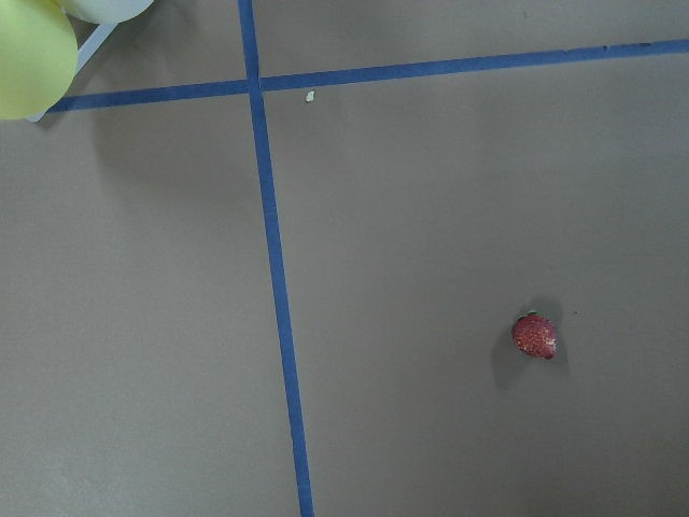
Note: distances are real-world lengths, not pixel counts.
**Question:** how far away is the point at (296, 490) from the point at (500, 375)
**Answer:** 0.178 meters.

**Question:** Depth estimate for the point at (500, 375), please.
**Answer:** 0.385 meters.

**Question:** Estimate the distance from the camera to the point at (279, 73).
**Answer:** 0.361 meters.

